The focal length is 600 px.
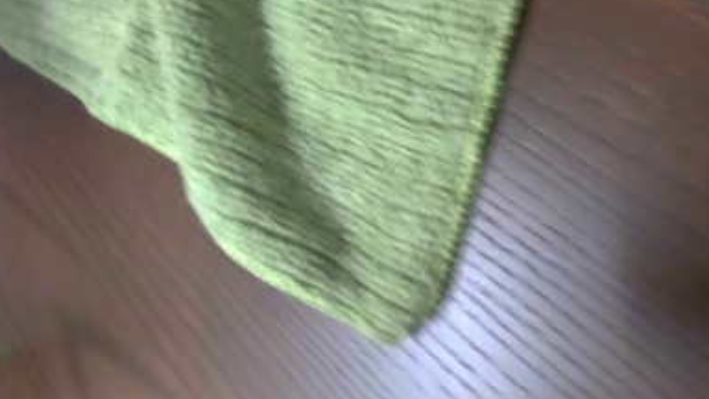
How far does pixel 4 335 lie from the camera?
0.322 meters

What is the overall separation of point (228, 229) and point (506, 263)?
7.8 centimetres

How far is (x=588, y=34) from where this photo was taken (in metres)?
0.120

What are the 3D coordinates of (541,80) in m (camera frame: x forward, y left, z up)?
(0.126, -0.040, 0.025)

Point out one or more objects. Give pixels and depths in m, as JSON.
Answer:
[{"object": "cloth", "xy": [266, 98], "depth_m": 0.175}]

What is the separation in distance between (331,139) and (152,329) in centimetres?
11.7

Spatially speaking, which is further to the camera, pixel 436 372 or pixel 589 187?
pixel 436 372

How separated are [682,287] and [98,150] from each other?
0.695ft

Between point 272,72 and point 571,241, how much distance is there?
0.097 metres

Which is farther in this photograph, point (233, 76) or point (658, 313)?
point (233, 76)

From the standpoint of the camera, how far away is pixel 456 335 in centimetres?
14.5

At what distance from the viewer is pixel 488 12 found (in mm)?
132

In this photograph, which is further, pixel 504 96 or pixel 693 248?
pixel 504 96

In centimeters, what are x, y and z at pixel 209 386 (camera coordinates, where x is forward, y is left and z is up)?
(21.1, 5.1, -6.7)

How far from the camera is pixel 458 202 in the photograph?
140 mm

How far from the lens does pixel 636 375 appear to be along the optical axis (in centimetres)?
11.8

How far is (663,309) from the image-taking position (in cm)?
11.4

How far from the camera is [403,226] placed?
150 millimetres
